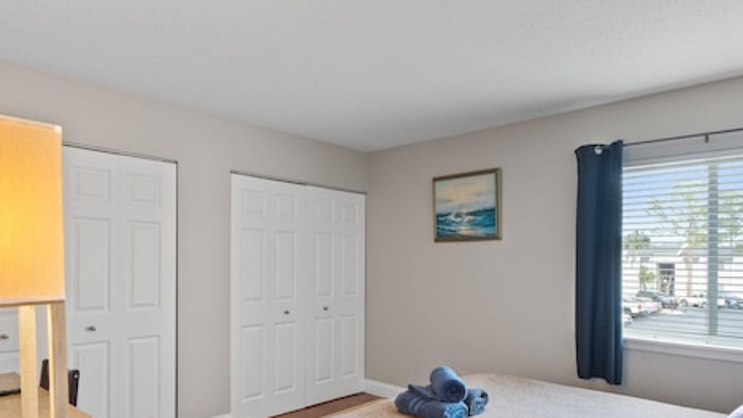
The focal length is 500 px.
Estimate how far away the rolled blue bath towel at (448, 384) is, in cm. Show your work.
Edges: (430, 387), (467, 387)
Real span: about 19.6 cm
Span in pixels = 467 - 430 = 37 px
Depth = focal length * real span / span in pixels = 500 * 19.6 / 37 = 264.9 cm
